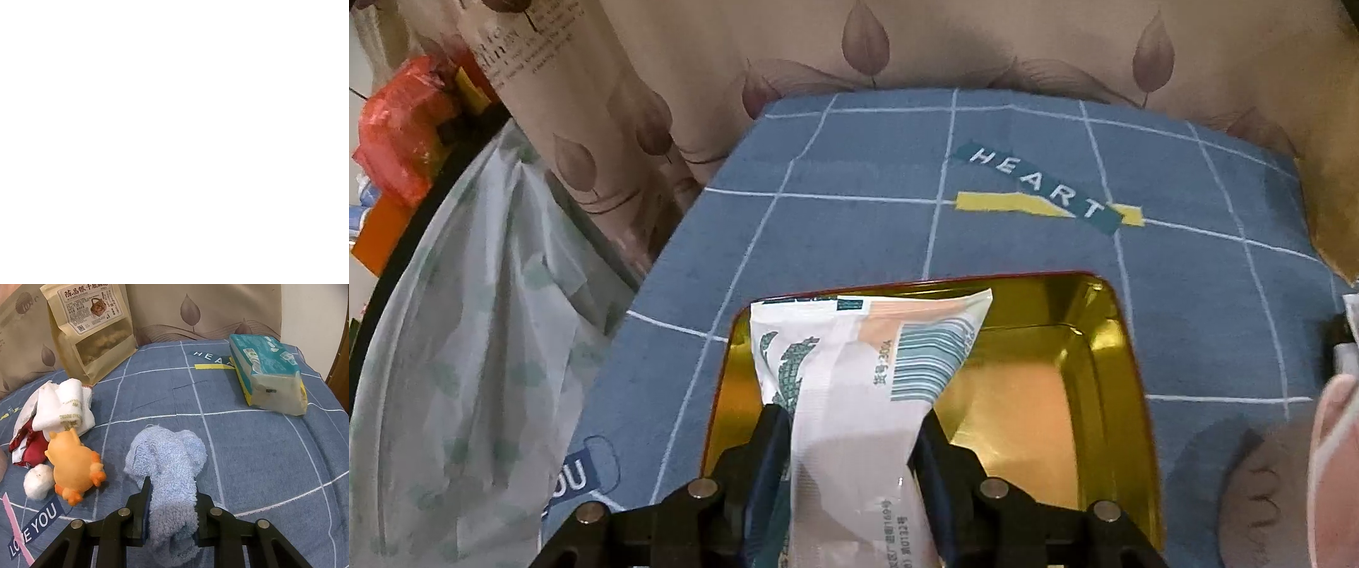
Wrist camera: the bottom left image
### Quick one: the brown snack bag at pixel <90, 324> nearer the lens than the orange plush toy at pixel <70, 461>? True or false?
False.

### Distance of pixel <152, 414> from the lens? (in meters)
0.208 meters.

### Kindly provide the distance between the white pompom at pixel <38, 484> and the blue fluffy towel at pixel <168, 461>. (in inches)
6.0 inches.

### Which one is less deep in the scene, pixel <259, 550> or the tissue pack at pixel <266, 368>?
Pixel <259, 550>.

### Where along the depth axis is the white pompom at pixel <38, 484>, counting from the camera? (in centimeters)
11.8 centimeters.

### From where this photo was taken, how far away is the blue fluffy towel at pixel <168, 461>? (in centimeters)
10.5 centimeters.

